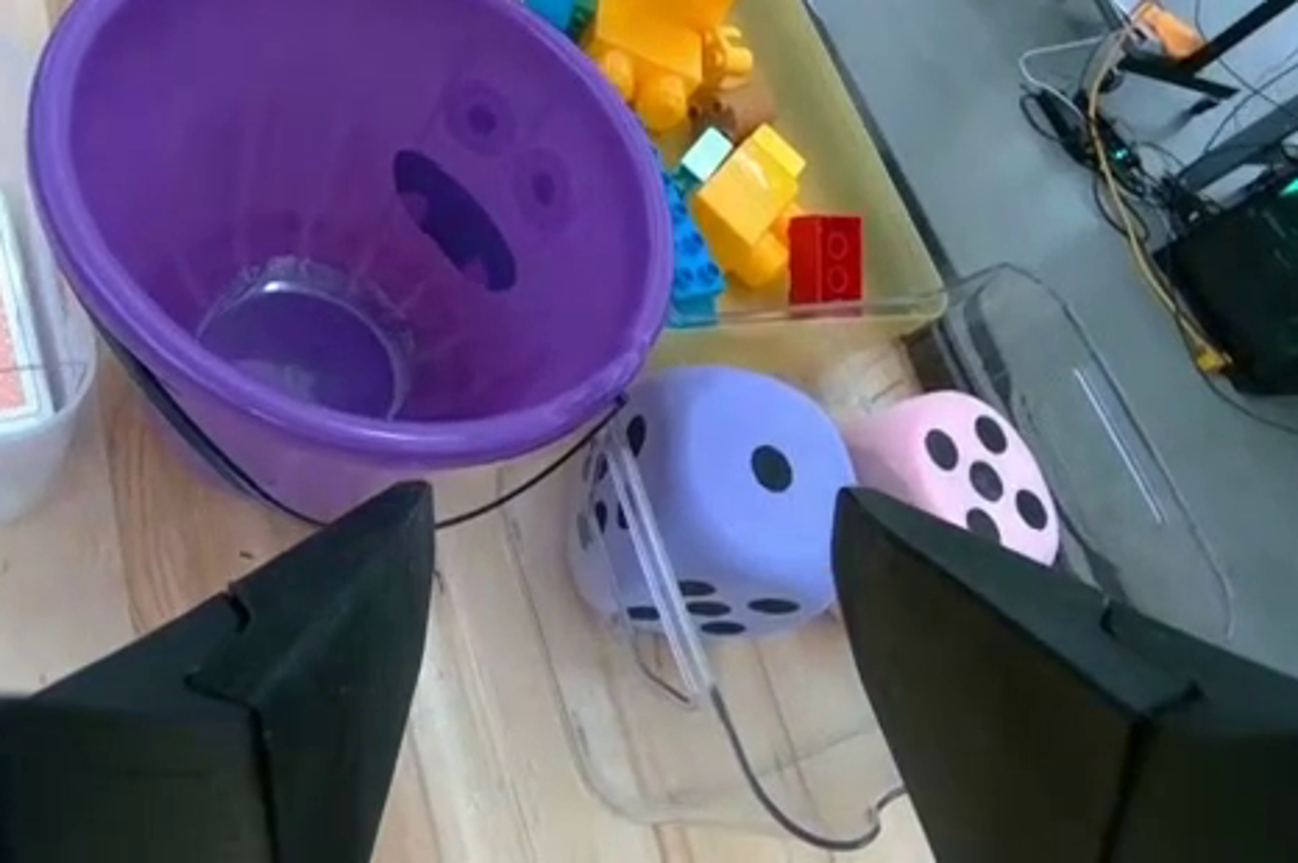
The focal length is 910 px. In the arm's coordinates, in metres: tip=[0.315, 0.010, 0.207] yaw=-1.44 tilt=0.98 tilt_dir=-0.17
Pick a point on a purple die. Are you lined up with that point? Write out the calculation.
Purple die: pixel (733, 441)
Where the gripper would land if lowered vertically: (294, 765)
Error right in the picture ≈ 0.117 m
Error up in the picture ≈ 0.099 m
Picture right, in the arm's axes = (cos(yaw), sin(yaw)) = (cos(-1.44), sin(-1.44)) = (0.130, -0.991)
Picture up, in the arm's axes = (-sin(yaw), cos(yaw)) = (0.991, 0.130)
Move = error right · picture right + error up · picture up = 0.117 · (0.130, -0.991) + 0.099 · (0.991, 0.130) = (0.113, -0.103) m
Target = tip + move = (0.315, 0.010) + (0.113, -0.103) = (0.428, -0.093) m
Distance to move = √(0.113² + (-0.103)²) = 0.153 m
Lined up (within 0.02 m)? 0.153 ≥ 0.02, so no
